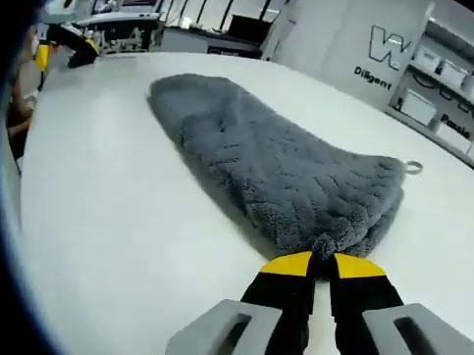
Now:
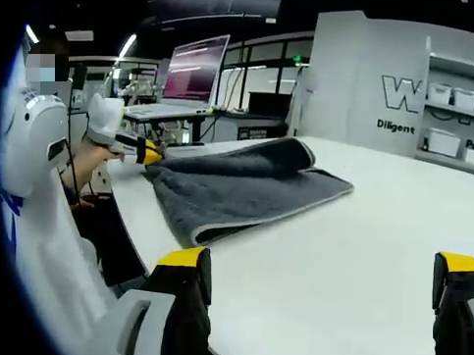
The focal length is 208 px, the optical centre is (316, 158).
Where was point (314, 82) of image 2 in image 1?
[299, 15]
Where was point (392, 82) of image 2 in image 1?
[381, 34]
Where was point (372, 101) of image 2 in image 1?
[355, 47]
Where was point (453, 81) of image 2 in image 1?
[446, 54]
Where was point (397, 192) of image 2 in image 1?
[333, 130]
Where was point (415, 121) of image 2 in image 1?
[394, 78]
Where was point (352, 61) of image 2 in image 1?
[346, 3]
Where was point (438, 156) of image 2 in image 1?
[408, 119]
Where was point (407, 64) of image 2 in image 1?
[402, 22]
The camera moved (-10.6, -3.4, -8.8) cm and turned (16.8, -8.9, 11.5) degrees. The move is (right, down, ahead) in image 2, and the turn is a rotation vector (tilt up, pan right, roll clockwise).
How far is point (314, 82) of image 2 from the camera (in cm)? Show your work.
Same point in image 1: (299, 15)
Lens distortion: too large to triangulate
Estimated depth ≈ 294.6 cm
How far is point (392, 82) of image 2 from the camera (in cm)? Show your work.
Same point in image 1: (381, 34)
Lens distortion: too large to triangulate
Estimated depth ≈ 262.3 cm
